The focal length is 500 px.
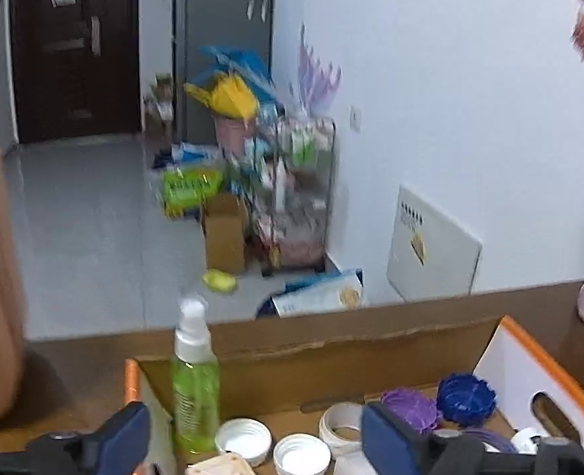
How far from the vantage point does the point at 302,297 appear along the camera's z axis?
1.495m

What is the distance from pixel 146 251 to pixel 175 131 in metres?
1.025

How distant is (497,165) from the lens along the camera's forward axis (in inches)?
43.38

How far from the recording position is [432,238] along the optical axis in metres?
1.363

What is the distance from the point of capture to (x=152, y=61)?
4.208 m

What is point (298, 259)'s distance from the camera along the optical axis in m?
2.187

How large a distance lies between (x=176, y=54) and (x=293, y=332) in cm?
257.4

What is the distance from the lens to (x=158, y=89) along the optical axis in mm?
3961

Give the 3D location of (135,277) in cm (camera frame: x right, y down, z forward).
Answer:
(-68.3, 16.9, 209.2)

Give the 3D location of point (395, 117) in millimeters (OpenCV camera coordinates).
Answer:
(332, -385, 1540)

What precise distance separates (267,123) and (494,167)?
3.920ft

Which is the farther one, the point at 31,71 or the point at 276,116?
the point at 31,71

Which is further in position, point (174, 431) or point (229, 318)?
point (229, 318)

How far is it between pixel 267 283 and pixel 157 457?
180.2 centimetres

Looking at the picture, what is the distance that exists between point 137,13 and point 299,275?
3.164 metres

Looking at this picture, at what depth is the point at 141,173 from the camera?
3.402 m

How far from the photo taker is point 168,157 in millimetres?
3093

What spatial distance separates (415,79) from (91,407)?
4.328 feet

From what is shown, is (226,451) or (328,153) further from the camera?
(328,153)

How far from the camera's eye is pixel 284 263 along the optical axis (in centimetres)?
217.6

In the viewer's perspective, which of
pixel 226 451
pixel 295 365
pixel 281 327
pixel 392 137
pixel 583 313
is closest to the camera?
pixel 226 451

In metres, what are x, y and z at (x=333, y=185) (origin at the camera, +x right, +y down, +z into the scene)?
(0.172, -0.220, 2.076)

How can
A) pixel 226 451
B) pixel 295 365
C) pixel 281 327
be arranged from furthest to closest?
pixel 281 327, pixel 295 365, pixel 226 451
